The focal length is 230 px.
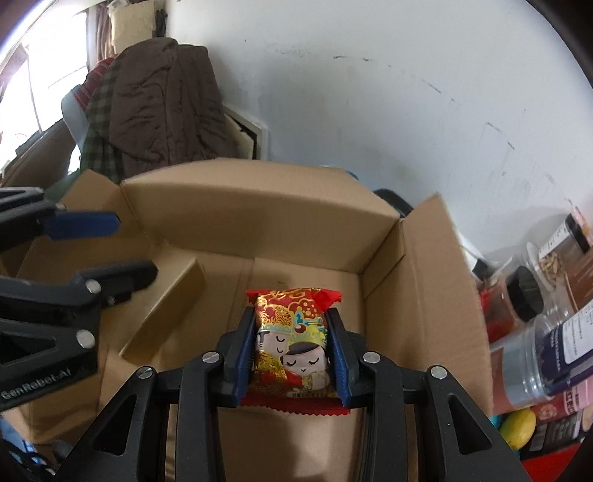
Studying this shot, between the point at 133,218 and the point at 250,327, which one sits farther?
the point at 133,218

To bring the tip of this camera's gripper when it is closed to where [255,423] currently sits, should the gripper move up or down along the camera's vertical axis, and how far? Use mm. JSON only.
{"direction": "down", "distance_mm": 92}

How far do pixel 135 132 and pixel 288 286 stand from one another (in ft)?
1.825

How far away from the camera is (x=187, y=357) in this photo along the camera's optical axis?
0.159 metres

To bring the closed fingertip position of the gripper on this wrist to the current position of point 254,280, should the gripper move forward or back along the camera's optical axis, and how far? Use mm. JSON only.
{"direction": "forward", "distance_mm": 77}

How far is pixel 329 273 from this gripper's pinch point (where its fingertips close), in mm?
98

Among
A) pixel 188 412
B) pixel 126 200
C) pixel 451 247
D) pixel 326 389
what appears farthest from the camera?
pixel 126 200

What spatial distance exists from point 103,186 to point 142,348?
13.4cm

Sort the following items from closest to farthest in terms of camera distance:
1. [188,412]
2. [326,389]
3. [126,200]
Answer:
1. [188,412]
2. [326,389]
3. [126,200]

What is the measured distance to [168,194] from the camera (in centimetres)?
15.7

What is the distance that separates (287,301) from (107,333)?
0.152m

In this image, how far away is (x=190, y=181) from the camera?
15.4 cm

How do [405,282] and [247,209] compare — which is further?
[247,209]

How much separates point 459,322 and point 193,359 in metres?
0.119

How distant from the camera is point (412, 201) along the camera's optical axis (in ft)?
1.149

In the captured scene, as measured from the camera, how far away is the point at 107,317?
0.435 ft

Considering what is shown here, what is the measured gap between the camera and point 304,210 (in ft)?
0.531

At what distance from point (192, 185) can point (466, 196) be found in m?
0.350

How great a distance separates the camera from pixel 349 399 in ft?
0.207

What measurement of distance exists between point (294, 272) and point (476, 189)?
0.287 metres

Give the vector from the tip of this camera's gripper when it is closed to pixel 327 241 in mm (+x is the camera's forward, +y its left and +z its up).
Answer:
(58, -28, 46)

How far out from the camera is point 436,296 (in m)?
0.106

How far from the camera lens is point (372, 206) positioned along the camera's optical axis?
15.9cm

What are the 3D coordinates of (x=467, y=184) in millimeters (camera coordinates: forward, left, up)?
(250, -255, 101)

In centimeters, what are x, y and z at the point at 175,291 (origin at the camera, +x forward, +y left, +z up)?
(16.0, 9.1, -3.0)

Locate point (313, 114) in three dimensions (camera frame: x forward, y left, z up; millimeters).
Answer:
(454, -48, 319)

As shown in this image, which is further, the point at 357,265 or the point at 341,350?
the point at 357,265
